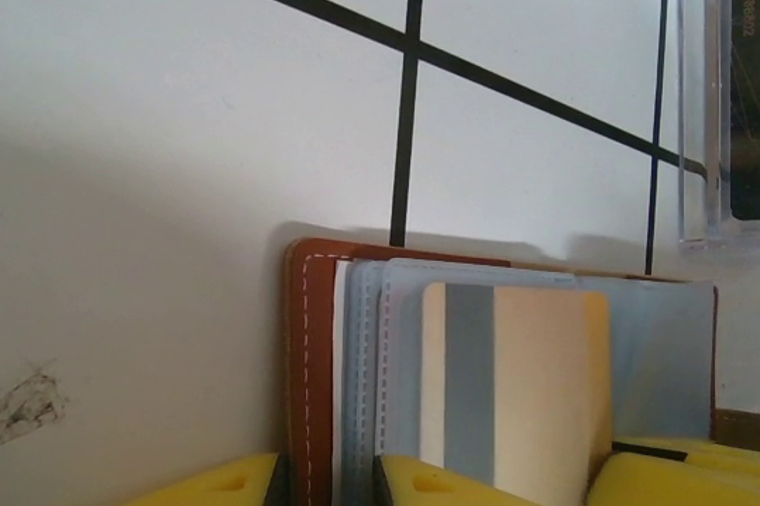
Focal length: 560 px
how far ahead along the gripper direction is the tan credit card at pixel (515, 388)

Approx. 2.1cm

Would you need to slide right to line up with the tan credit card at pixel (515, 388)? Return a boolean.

True

